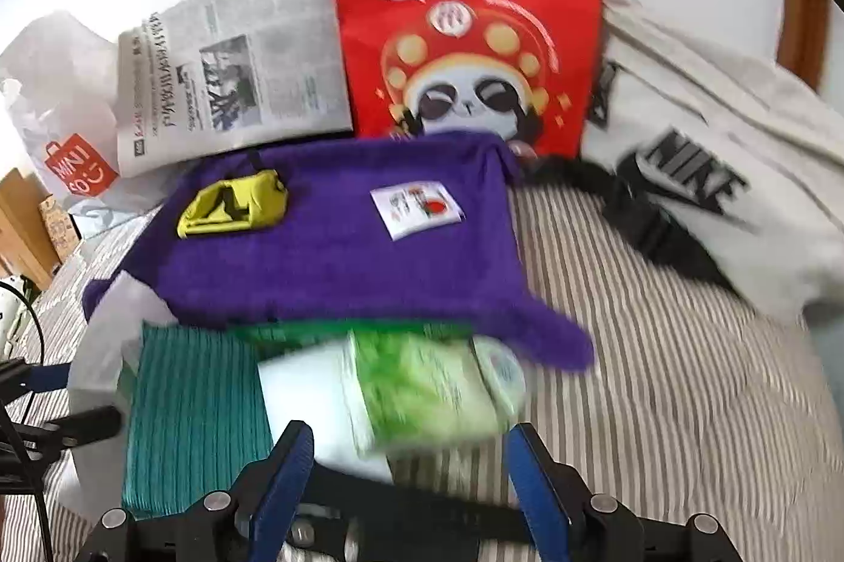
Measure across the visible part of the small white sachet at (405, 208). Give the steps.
Physical size ≈ 6.3 cm
Edges: (380, 216), (451, 195)
Size in pixels = √((451 - 380)² + (216 - 195)²) = 74 px
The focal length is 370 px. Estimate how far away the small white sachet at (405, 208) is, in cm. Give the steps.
Depth = focal length · physical size / size in pixels = 370 · 6.3 / 74 = 31.5 cm
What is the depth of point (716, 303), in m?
0.230
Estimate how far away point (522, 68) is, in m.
0.254
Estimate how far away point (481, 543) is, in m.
0.159
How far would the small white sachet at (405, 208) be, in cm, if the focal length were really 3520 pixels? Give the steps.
Depth = focal length · physical size / size in pixels = 3520 · 6.3 / 74 = 299.7 cm
